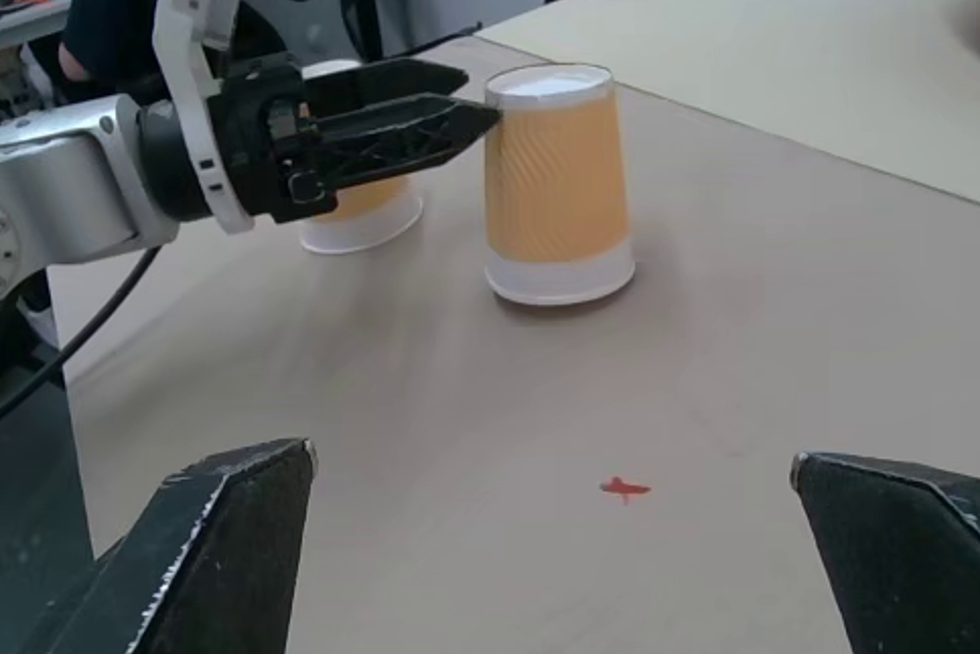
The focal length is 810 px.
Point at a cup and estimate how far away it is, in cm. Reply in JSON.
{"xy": [556, 189], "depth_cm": 32.4}
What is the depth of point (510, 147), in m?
0.320
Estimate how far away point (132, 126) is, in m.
0.319
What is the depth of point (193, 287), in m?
0.451
